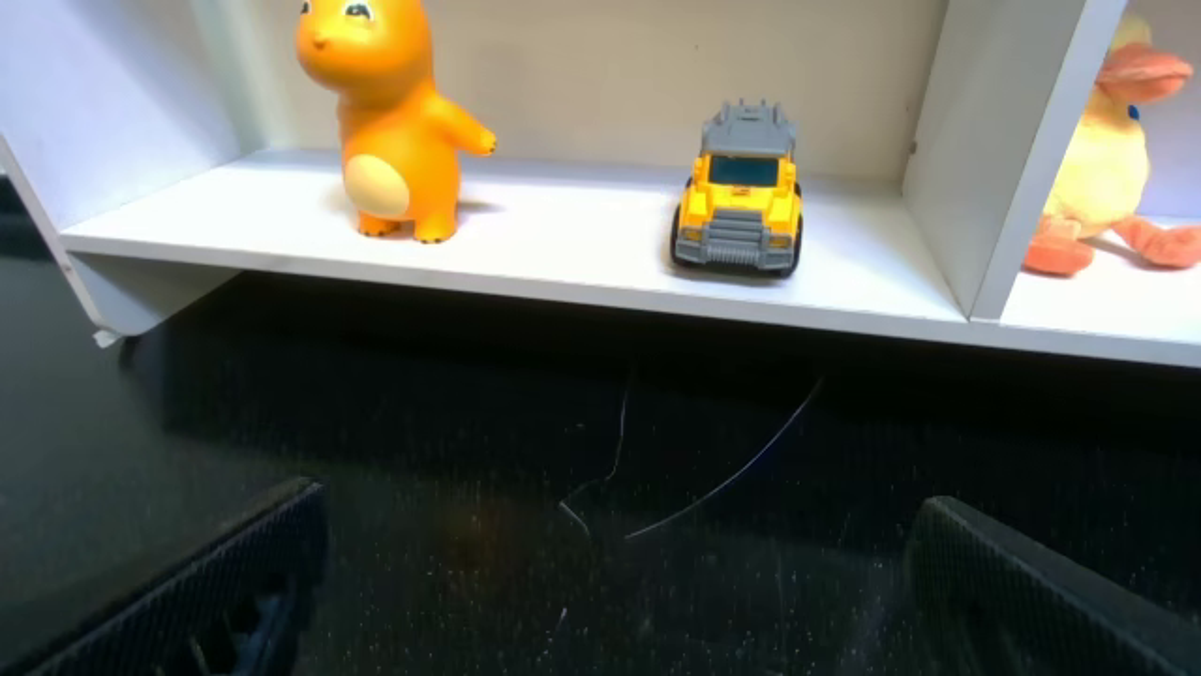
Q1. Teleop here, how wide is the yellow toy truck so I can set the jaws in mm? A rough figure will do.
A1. About 52 millimeters.

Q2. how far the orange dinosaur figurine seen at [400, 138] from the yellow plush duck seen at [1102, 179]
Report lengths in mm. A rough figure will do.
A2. About 354 millimeters.

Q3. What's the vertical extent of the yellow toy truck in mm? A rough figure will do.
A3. About 70 millimeters.

